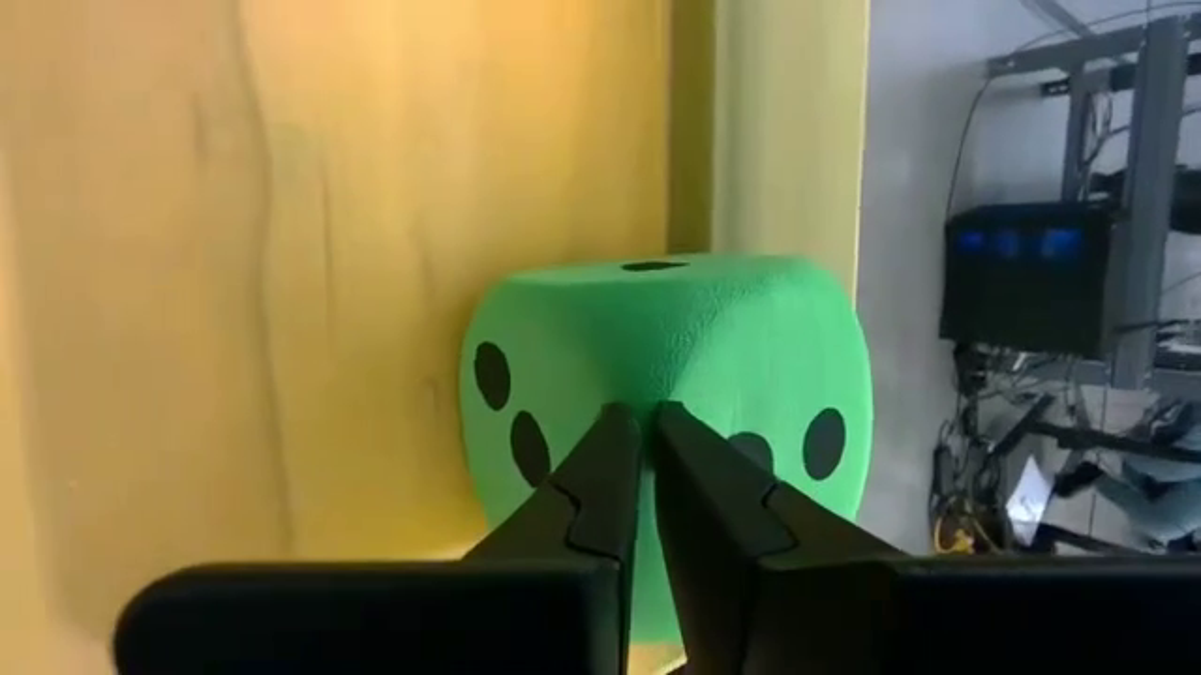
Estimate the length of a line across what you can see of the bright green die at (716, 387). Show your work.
Real size ≈ 10.1 cm
Opposite edges: (460, 393), (869, 385)
Size in pixels = sqrt((869 - 460)^2 + (393 - 385)^2) = 409 px
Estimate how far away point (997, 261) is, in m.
2.059
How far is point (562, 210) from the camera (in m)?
0.186
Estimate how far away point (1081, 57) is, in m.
2.209
